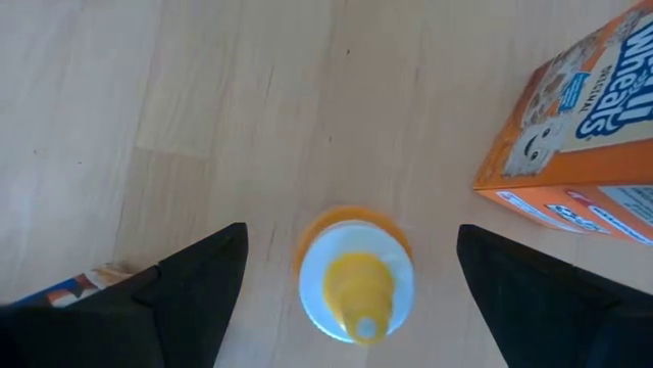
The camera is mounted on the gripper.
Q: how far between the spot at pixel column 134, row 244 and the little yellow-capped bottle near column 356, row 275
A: 15.0 centimeters
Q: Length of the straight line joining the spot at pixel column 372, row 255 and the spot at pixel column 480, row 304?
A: 4.3 centimeters
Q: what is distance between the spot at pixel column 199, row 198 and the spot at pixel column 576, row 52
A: 18.5 centimeters
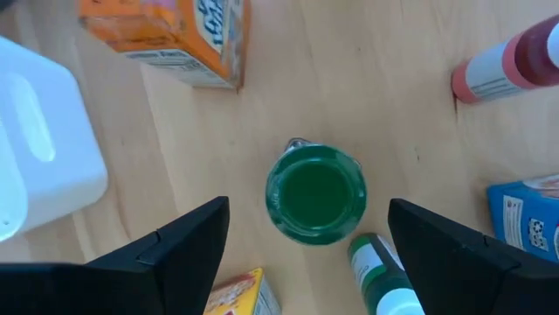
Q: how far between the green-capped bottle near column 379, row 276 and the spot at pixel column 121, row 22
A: 17.7 centimeters
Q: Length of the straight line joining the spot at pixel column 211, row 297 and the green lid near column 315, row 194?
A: 14.8 centimeters
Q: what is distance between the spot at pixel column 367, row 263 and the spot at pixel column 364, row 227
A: 5.0 centimeters
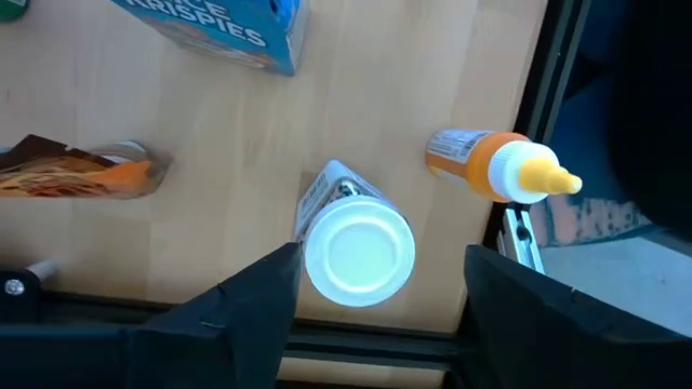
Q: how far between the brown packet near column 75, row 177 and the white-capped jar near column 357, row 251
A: 11.8 centimeters
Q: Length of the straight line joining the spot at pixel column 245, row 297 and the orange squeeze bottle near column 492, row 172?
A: 13.1 centimeters
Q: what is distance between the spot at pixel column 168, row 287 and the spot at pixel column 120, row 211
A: 6.1 centimeters
